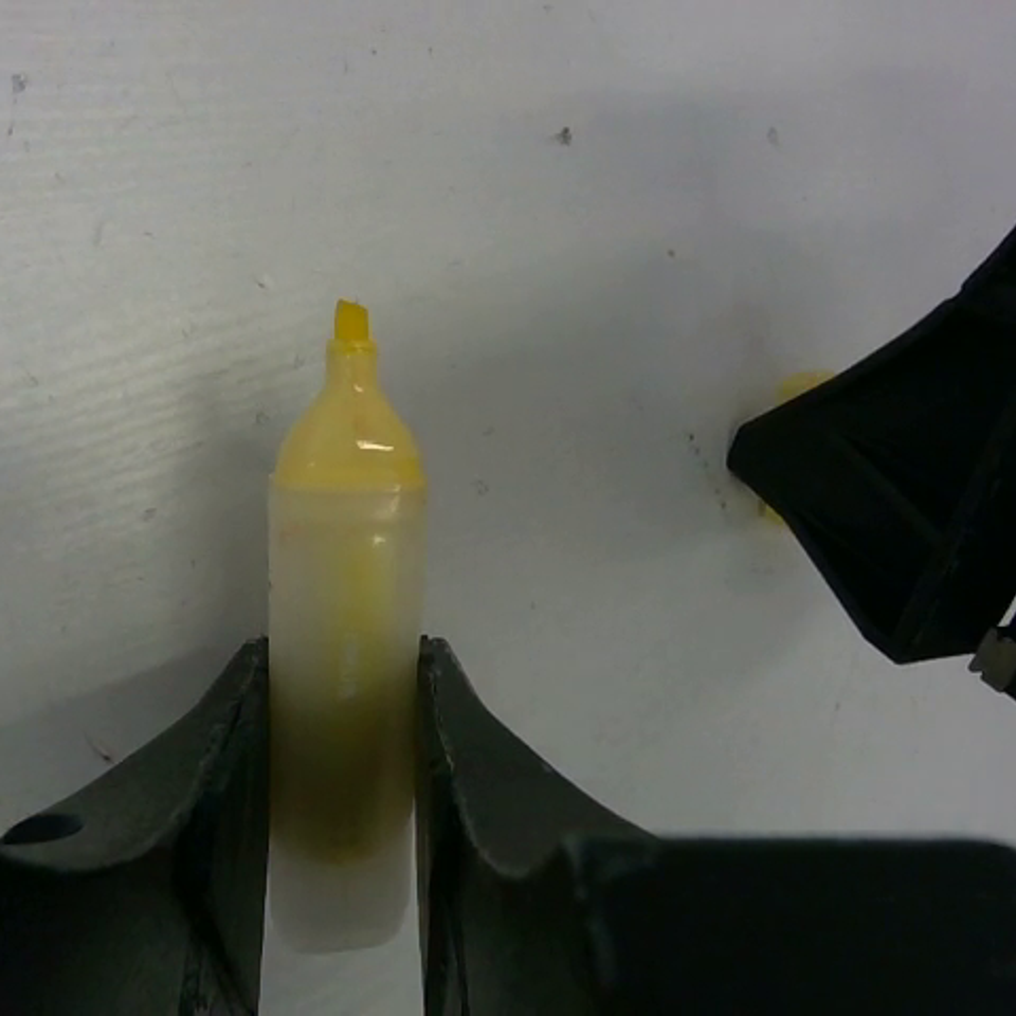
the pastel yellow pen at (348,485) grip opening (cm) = 2.4
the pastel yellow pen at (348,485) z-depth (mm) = 122
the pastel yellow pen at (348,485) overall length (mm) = 102
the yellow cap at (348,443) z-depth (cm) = 12.3
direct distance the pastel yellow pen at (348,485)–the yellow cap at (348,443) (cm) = 0.6
